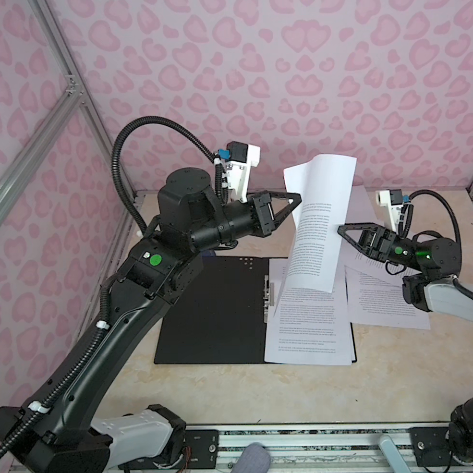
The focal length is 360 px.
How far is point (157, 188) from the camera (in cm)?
126.5
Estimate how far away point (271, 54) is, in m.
0.922
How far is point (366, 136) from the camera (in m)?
1.109
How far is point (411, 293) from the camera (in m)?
0.715
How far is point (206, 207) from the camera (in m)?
0.459
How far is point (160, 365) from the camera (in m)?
0.863
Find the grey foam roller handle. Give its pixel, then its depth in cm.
(251, 469), 69.8 cm
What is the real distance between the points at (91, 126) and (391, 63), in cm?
84.8
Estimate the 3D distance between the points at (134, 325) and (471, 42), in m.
0.984
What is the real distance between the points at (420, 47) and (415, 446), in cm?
92.4
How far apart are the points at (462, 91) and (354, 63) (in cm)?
31.6
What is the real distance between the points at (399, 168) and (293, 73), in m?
0.490
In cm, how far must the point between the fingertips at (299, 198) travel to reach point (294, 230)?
5.5
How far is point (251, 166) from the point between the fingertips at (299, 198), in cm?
10.5
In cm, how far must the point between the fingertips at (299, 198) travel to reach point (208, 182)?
18.8
